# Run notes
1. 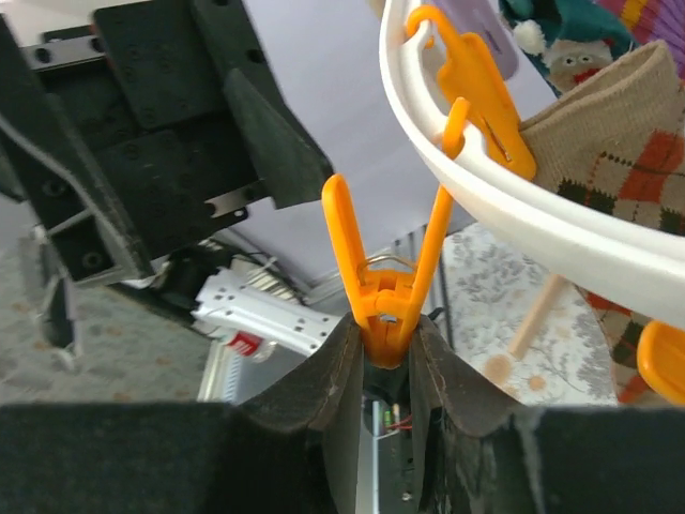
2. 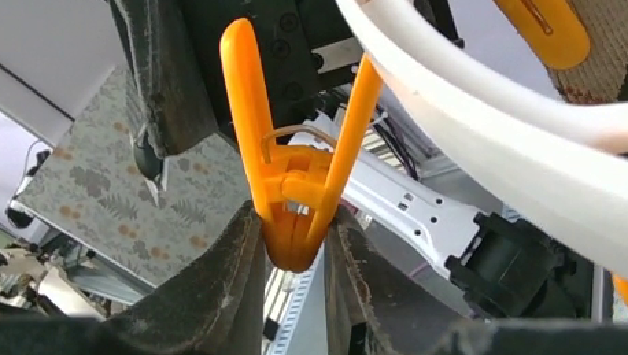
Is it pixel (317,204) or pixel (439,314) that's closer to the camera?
Pixel (439,314)

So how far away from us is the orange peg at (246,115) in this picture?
11.6 cm

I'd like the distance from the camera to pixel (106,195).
220.1 cm

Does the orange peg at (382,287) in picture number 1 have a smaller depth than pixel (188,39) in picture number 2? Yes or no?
Yes

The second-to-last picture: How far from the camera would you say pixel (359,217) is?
80.9 cm

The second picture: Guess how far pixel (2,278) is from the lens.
103.3 cm

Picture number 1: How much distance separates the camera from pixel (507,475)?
3.3 cm

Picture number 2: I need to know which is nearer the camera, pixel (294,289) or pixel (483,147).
Pixel (483,147)

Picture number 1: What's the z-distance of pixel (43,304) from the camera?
68.5 cm

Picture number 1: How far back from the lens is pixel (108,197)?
14.1 cm

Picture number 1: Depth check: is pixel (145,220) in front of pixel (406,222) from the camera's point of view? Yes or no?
Yes

